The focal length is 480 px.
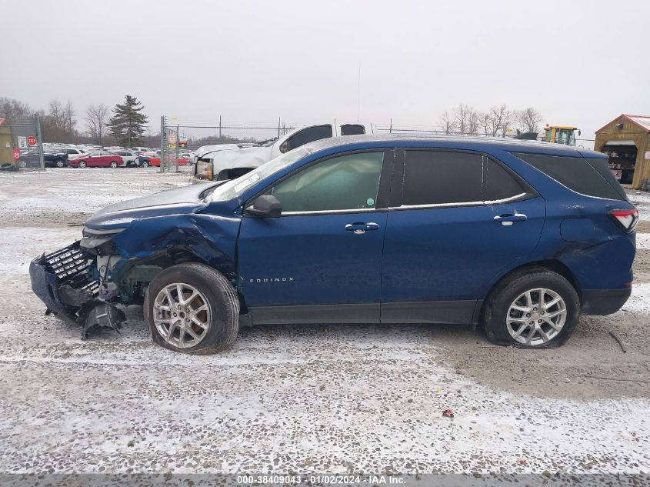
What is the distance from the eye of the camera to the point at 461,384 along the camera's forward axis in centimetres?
336

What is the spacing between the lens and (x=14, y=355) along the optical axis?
367 centimetres

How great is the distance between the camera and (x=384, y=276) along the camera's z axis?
3.71 metres

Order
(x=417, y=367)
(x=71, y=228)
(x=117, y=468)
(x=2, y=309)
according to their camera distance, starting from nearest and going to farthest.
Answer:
1. (x=117, y=468)
2. (x=417, y=367)
3. (x=2, y=309)
4. (x=71, y=228)

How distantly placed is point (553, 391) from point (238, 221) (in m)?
2.54

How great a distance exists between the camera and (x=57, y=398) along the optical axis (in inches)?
121

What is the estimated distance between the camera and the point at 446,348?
395 cm

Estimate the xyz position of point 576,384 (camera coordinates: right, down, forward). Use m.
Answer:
(1.78, 0.99, 3.39)

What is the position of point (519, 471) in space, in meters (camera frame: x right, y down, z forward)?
(1.01, 1.18, 2.49)

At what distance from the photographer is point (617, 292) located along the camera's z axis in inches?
153

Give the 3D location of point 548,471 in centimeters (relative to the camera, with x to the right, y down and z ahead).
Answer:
(116, 118, 249)

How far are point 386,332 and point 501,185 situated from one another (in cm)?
159

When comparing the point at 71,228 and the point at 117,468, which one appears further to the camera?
the point at 71,228

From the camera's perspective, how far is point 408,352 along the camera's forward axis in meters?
3.85

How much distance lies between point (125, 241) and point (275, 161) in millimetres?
1463

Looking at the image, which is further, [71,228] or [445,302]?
[71,228]

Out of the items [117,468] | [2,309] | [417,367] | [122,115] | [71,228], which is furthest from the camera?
[122,115]

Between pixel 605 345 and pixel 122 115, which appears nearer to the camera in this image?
pixel 605 345

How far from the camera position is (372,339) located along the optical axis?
162 inches

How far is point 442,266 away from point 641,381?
63.2 inches

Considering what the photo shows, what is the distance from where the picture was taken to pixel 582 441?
2750mm

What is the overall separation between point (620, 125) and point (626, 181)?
9.33ft

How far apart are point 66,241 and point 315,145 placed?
5267 millimetres
